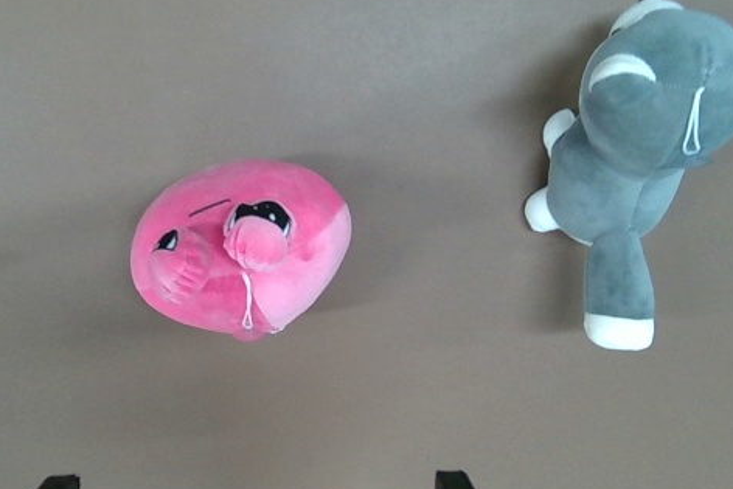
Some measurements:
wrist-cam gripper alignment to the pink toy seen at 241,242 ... left 2.5 cm / up 4.7 cm
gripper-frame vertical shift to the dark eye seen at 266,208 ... up 6.9 cm
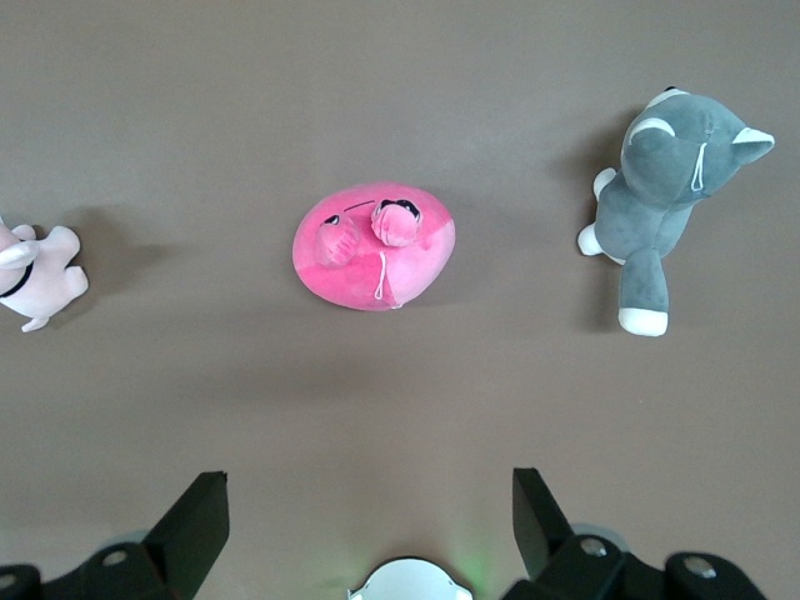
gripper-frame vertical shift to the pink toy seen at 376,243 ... up 8.1 cm
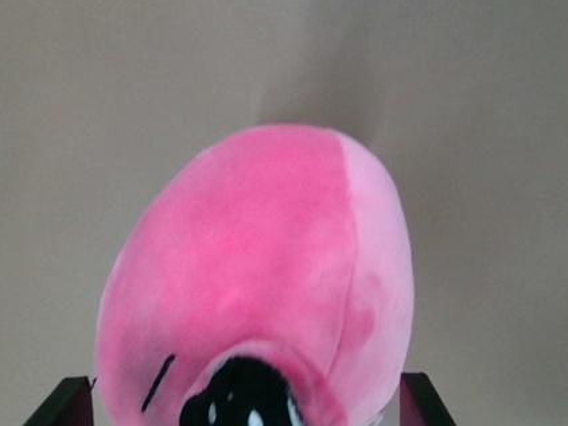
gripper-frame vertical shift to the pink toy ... up 1.1 cm
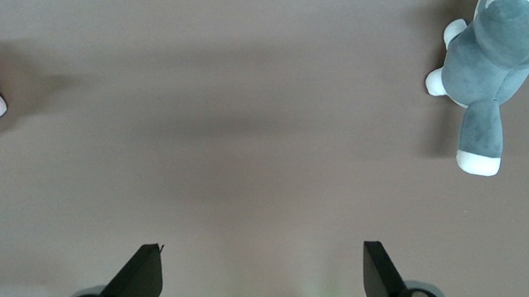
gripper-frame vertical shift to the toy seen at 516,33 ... up 13.1 cm
